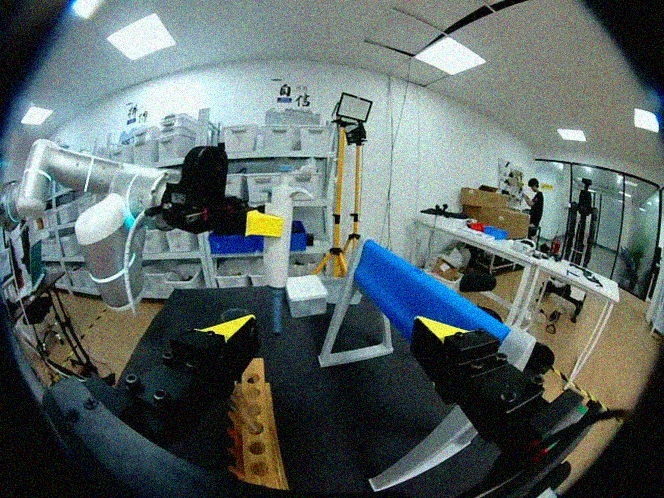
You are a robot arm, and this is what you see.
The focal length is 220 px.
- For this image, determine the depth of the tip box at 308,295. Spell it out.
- Fifty-seven centimetres
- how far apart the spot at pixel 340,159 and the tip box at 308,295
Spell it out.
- One hundred thirty-seven centimetres
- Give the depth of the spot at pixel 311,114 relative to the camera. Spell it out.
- Two hundred nine centimetres
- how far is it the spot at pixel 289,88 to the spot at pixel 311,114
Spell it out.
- Forty-one centimetres
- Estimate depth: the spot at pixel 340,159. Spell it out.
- One hundred sixty-seven centimetres
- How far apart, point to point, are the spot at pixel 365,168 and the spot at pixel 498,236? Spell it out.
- One hundred sixty-one centimetres
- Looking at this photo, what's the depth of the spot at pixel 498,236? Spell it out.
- One hundred fifty-seven centimetres
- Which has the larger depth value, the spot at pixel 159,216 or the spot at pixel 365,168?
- The spot at pixel 365,168
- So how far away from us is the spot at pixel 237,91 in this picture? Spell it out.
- One hundred seventy-nine centimetres
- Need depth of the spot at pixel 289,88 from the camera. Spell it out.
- One hundred ninety-five centimetres
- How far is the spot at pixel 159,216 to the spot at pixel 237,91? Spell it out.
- Two hundred thirty-eight centimetres
